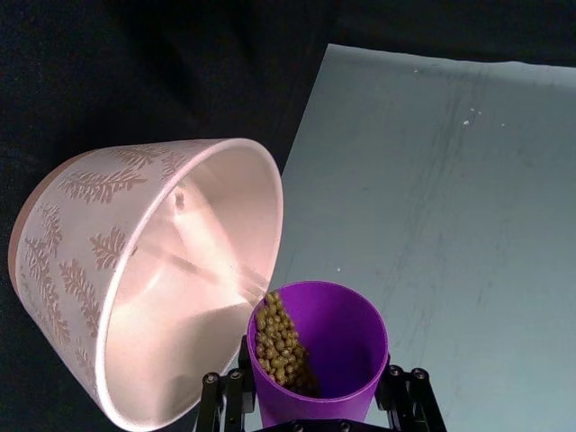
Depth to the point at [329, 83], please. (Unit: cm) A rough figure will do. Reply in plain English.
In camera coordinates, the point at [329, 83] has a depth of 75 cm.
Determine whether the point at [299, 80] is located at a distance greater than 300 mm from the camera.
yes
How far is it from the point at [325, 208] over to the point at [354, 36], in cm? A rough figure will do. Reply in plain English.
The distance separating the point at [325, 208] and the point at [354, 36] is roughly 34 cm.
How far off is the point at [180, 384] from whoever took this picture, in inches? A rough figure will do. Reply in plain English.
The point at [180, 384] sits 7 in from the camera.
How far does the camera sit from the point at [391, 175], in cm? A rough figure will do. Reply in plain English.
From the viewpoint of this photo, the point at [391, 175] is 67 cm away.
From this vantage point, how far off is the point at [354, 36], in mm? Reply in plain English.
The range from the camera to the point at [354, 36] is 689 mm.
